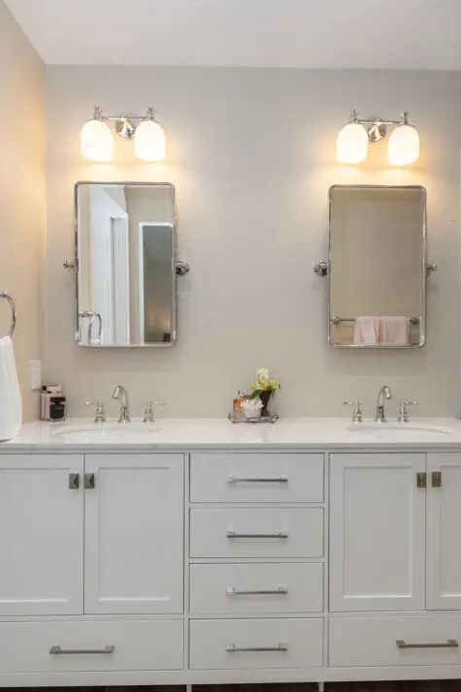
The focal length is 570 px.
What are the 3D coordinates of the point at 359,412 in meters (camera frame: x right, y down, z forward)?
(0.55, 0.28, 2.41)

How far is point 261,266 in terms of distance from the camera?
247 cm

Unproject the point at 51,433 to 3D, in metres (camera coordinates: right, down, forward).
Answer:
(-0.65, 0.32, 2.09)

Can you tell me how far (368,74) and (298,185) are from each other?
1.90ft

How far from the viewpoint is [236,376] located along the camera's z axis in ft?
8.07

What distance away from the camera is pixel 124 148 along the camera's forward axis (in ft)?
8.20

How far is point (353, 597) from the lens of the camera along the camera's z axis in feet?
6.05

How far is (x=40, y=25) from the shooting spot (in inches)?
89.2

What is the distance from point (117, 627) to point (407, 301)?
66.3 inches

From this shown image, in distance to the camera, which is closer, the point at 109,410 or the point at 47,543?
the point at 47,543

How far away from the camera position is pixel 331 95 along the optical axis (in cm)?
249

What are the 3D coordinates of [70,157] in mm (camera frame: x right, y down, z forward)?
(-685, -807, 2499)

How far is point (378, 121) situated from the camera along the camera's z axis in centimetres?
243

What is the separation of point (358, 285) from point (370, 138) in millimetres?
636

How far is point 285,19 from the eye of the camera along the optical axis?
7.16ft

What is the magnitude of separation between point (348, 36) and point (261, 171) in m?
0.62

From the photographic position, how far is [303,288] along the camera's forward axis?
8.09 feet

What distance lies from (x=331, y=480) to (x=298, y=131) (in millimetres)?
1505

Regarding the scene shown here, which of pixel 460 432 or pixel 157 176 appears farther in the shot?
pixel 157 176

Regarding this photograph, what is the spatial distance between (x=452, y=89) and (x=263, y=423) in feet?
5.51
